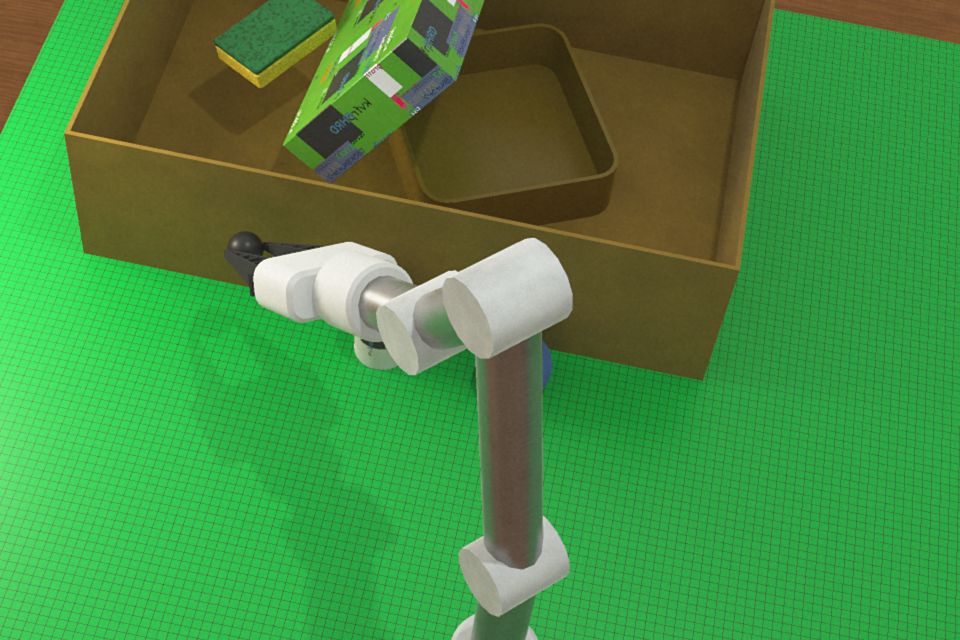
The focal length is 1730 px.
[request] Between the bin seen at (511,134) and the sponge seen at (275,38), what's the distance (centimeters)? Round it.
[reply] 27 cm
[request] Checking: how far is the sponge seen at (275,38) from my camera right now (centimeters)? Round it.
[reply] 167 cm
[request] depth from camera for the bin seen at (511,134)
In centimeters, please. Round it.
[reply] 178 cm
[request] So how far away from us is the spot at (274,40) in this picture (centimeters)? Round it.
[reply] 167 cm
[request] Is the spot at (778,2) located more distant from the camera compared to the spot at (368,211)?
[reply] Yes
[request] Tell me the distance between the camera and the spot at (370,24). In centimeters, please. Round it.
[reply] 161 cm
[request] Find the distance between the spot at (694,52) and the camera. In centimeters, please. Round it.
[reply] 184 cm
